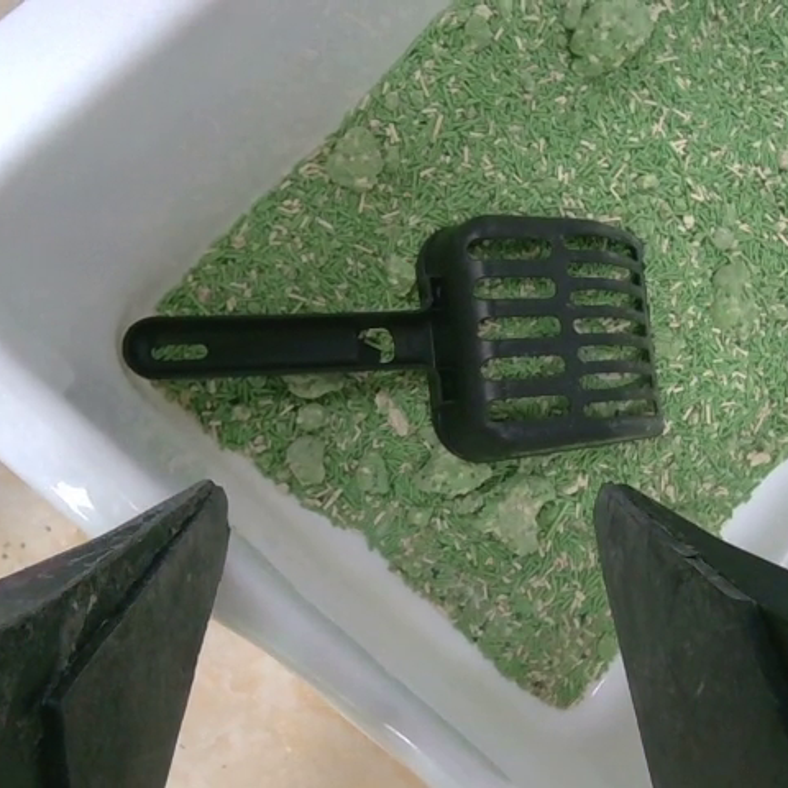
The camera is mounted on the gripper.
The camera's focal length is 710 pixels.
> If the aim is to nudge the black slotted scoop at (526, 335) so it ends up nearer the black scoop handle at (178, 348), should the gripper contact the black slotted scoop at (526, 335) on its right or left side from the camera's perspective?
Right
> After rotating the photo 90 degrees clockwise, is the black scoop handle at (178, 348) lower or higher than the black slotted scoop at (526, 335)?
Higher
